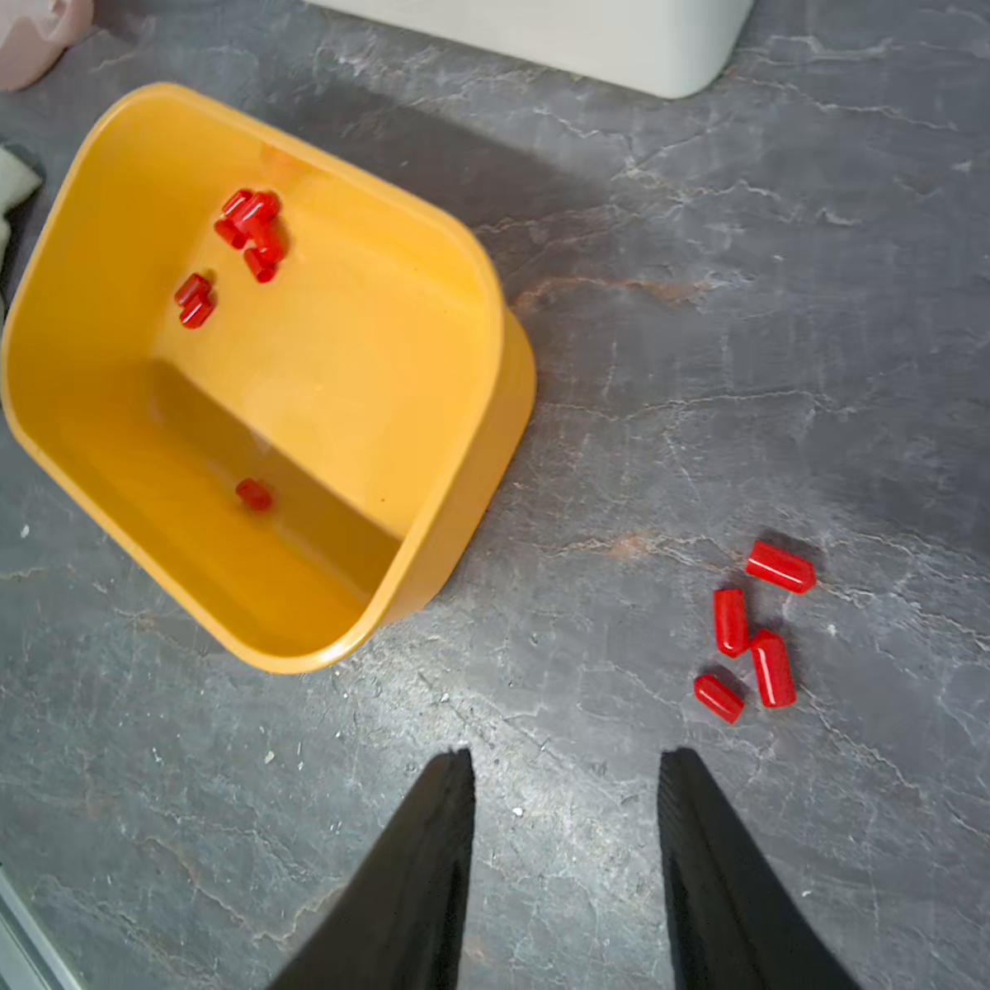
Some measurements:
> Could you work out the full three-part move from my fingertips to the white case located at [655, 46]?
0.033 m right, 0.132 m up, 0.201 m forward
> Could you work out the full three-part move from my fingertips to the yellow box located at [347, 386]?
0.108 m left, 0.004 m up, 0.199 m forward
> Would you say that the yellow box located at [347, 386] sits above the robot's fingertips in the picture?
yes
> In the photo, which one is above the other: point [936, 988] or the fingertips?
the fingertips
